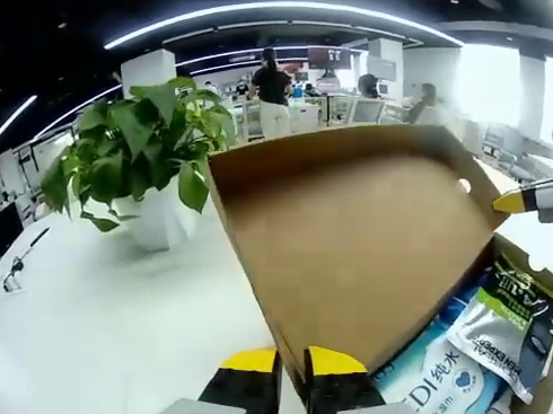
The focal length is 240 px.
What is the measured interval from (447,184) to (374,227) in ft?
0.52

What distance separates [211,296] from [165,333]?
0.274 ft

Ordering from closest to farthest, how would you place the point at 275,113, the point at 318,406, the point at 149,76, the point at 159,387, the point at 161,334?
the point at 318,406 → the point at 159,387 → the point at 161,334 → the point at 275,113 → the point at 149,76

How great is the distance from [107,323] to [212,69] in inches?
252.96

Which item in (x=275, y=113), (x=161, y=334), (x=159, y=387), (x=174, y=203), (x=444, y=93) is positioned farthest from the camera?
(x=444, y=93)

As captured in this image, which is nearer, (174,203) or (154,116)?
(154,116)

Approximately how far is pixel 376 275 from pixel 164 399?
247 millimetres

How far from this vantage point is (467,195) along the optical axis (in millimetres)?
246

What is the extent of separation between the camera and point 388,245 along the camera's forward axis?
182mm

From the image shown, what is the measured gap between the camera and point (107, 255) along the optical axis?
1.356 feet

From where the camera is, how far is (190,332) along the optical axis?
0.25 metres

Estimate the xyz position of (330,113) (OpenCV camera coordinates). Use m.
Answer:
(0.730, -1.345, 3.135)

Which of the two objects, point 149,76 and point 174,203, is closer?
point 174,203

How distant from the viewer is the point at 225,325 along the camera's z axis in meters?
0.26

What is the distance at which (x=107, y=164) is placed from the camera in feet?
0.85

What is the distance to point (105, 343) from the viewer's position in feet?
0.74

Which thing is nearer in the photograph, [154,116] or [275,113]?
[154,116]

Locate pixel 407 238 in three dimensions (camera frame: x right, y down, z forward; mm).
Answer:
(118, 26, 189)

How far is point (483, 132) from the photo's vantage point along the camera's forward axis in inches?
108.34

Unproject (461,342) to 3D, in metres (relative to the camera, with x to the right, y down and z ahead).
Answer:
(0.157, 0.111, 0.132)

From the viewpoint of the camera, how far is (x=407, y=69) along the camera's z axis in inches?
167.53

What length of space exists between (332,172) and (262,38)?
19.807 ft

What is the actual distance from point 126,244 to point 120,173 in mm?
239
